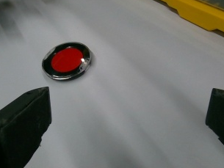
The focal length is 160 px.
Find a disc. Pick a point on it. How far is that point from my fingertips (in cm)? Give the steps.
Where the fingertips would meet: pixel (124, 89), depth ≈ 11.2 cm
Disc: pixel (67, 60), depth ≈ 19.8 cm
Forward = object depth - fingertip depth = 19.8 - 11.2 = 8.6 cm
Right of the fingertips ≈ -6.4 cm
Down from the fingertips ≈ -3.0 cm
Distance = √(forward² + right² + down²) = √(8.6² + (-6.4)² + (-3.0)²) = 11.1 cm
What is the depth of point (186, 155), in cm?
12.9
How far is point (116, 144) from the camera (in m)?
0.140
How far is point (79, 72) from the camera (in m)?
0.184
